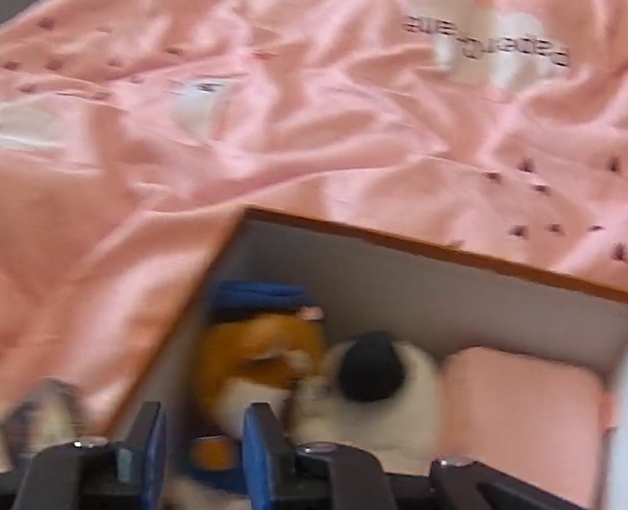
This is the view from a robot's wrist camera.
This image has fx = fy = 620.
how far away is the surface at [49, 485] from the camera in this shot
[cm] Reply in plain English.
The surface at [49, 485] has a depth from the camera of 7.9 cm.
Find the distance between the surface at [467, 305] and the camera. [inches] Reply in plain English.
The distance between the lens and the surface at [467, 305] is 12.0 in.
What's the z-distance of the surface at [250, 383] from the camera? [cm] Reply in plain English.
The z-distance from the camera to the surface at [250, 383] is 27.0 cm.
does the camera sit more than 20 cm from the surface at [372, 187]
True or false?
True
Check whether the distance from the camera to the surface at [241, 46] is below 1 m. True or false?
True
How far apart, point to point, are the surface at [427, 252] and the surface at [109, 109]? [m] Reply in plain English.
The straight-line distance between the surface at [427, 252] and the surface at [109, 109] is 0.328 m.
